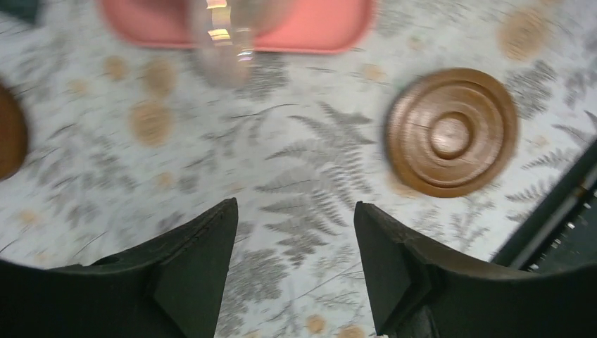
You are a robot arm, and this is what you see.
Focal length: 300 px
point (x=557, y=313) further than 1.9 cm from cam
Yep.
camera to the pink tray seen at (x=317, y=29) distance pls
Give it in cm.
Approximately 24.8 cm.
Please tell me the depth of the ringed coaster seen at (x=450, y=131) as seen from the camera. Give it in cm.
Approximately 26.0 cm.
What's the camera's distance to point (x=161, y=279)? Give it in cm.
Approximately 7.1 cm.
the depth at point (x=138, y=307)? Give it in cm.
Approximately 6.1 cm.
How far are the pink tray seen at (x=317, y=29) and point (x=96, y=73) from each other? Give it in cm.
Approximately 19.5 cm.
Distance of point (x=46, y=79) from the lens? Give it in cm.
Approximately 26.3 cm.
